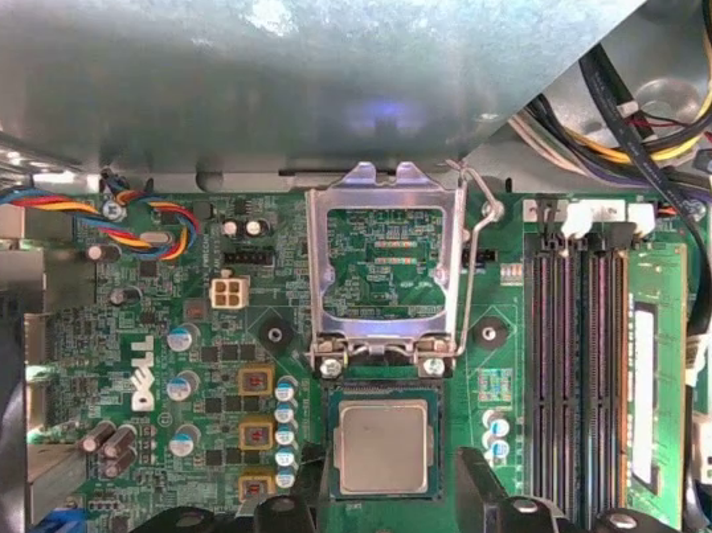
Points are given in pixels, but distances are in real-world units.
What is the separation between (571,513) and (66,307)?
0.185 m

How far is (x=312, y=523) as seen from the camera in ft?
0.334

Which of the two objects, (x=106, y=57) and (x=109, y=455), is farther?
(x=109, y=455)

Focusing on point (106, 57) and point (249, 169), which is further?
point (249, 169)

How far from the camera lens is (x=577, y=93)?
0.194 metres

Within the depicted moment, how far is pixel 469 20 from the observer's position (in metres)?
0.068

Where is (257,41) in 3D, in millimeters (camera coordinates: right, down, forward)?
(-14, -33, 75)

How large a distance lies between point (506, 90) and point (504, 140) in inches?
4.01

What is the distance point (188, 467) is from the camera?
18.6 centimetres

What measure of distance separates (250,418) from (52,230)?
0.090 meters

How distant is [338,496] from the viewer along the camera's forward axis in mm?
182

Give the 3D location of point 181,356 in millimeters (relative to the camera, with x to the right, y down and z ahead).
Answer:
(-61, 32, 185)

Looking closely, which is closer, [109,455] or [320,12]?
[320,12]

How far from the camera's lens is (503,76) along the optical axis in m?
0.088

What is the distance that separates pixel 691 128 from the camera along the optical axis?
171mm

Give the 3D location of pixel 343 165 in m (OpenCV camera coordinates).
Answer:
(-0.004, -0.035, 0.180)

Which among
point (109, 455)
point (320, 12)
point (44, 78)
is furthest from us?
point (109, 455)

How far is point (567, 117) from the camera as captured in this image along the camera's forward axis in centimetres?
19.3

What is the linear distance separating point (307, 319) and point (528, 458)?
0.092 metres

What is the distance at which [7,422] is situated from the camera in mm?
132

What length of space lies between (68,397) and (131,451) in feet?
0.097

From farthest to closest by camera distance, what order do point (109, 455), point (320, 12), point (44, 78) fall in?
point (109, 455)
point (44, 78)
point (320, 12)

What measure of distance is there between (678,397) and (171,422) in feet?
0.538
